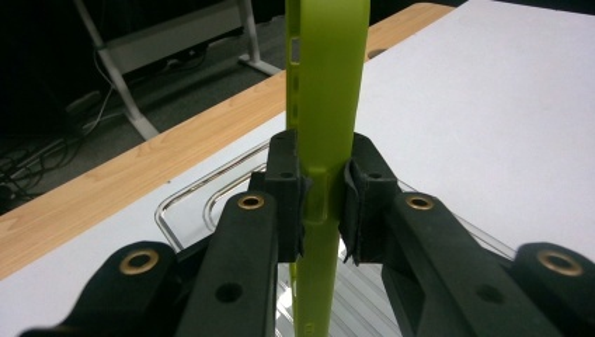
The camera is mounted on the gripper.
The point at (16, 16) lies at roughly 1122 mm from the camera.
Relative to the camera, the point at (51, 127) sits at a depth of 1275 mm.
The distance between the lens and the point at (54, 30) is 1221 mm.
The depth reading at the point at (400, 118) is 306 mm.
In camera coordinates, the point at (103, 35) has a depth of 1321 mm.
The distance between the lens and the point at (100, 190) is 293 mm.
